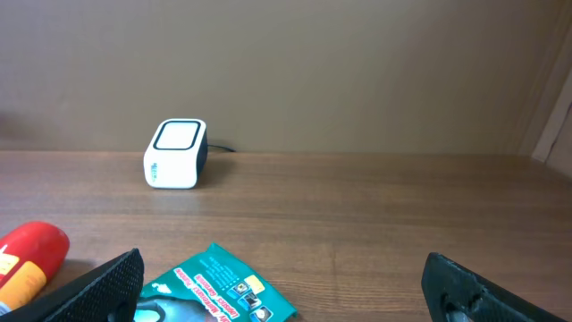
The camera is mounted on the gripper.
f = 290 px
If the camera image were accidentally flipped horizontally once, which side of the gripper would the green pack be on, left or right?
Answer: Right.
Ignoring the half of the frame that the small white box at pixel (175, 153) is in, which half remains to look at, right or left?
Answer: Right.
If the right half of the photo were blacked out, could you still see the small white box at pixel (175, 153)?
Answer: Yes.
